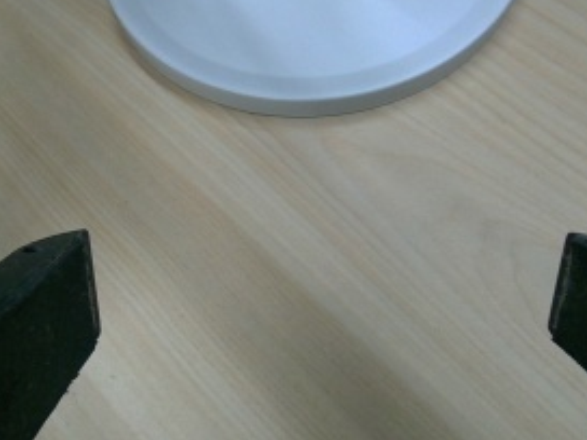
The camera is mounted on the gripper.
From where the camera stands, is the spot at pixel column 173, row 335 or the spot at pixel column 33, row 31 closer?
The spot at pixel column 173, row 335 is the nearer one.
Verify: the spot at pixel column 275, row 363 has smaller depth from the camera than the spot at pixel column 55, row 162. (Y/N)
Y
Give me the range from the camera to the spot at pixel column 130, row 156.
The spot at pixel column 130, row 156 sits about 20.2cm away.
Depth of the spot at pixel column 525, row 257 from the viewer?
Estimated at 17.9cm.
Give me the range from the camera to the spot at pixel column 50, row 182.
It's about 20.0cm away.
